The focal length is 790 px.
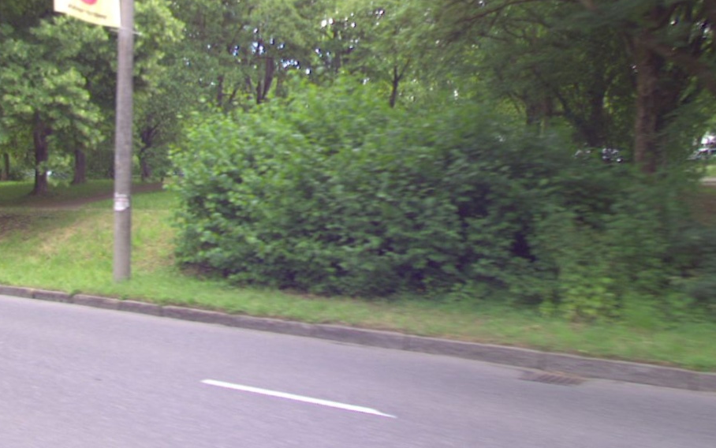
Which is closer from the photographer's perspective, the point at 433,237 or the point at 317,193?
the point at 433,237

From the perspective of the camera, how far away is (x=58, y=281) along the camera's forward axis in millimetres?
12919

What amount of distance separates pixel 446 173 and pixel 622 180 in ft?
8.31

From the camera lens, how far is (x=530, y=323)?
916 cm

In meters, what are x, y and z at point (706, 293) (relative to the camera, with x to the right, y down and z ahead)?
(3.91, 0.75, 9.67)

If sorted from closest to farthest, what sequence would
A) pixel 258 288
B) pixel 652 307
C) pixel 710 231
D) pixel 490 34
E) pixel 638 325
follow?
pixel 638 325
pixel 652 307
pixel 710 231
pixel 258 288
pixel 490 34

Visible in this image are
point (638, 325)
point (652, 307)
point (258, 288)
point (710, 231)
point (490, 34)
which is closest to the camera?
point (638, 325)

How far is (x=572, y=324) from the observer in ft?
29.3

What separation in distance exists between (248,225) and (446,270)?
3456mm

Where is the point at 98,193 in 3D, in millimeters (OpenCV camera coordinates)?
(-11624, -1283, 34055)

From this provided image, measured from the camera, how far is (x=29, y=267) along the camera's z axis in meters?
15.3

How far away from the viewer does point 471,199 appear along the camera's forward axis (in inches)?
433

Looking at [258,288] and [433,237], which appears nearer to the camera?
[433,237]

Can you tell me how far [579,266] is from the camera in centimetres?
959

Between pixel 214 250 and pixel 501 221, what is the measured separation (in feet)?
13.9

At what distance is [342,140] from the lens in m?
13.1

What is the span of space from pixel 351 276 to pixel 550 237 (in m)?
2.71

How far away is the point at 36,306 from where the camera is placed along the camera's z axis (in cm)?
1116

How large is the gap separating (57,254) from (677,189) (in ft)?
40.0

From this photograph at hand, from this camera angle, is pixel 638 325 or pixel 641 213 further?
pixel 641 213

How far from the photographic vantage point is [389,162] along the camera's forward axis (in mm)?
11382

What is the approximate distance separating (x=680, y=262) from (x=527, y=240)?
1972 mm

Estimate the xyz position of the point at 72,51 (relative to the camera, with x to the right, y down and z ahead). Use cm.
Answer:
(-689, -404, 1815)
